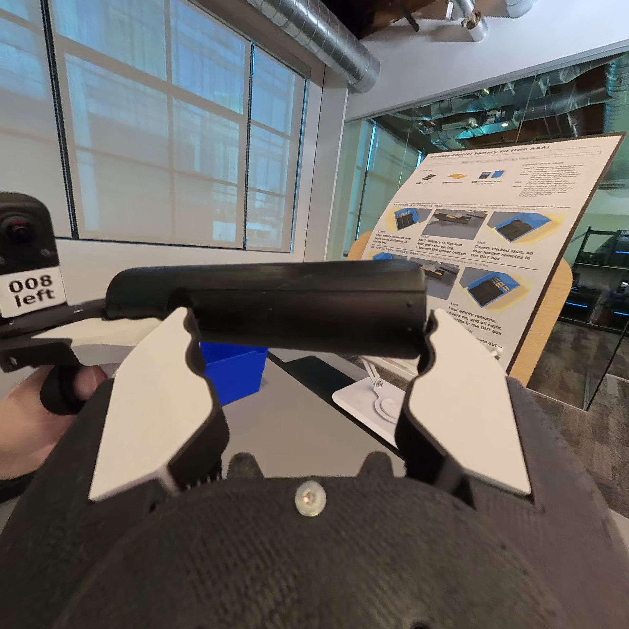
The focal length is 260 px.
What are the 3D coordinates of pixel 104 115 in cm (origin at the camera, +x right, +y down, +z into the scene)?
(-169.1, -160.1, 212.6)

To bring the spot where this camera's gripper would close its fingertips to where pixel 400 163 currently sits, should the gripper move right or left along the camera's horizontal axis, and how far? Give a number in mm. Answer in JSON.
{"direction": "right", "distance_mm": 1545}

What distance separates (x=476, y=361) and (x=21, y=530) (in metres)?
0.12

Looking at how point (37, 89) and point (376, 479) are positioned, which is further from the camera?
point (37, 89)

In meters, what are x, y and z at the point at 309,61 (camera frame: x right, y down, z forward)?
(-0.062, -2.904, 3.029)

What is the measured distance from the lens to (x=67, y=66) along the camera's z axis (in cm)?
192.4

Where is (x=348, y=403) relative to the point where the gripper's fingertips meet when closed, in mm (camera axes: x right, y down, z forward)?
(71, 187, 392)

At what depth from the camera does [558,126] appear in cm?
355.1

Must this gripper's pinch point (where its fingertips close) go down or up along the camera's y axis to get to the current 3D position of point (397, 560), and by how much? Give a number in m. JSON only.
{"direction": "down", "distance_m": 0.046}

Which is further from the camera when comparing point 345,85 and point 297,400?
point 345,85

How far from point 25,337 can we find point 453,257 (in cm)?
46.8

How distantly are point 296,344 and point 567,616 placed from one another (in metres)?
0.11

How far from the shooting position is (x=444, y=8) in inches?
91.58

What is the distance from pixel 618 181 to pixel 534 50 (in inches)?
147.21

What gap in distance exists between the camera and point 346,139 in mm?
3395

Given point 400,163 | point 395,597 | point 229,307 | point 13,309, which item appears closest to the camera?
point 395,597

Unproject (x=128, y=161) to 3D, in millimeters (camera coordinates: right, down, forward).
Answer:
(-1623, -1340, 2304)

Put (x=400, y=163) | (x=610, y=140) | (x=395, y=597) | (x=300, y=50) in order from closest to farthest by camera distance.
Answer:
(x=395, y=597), (x=610, y=140), (x=300, y=50), (x=400, y=163)

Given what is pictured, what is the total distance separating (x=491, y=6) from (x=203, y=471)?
137.76 inches

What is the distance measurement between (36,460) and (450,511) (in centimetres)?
27.0

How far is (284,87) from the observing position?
3018mm

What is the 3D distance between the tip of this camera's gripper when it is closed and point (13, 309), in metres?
0.21

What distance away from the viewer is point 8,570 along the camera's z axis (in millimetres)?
45

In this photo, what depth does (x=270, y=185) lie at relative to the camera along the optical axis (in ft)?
10.69

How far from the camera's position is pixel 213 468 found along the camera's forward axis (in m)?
0.35

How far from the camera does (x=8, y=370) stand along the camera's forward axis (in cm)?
14.1

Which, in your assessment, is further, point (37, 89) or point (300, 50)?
point (300, 50)
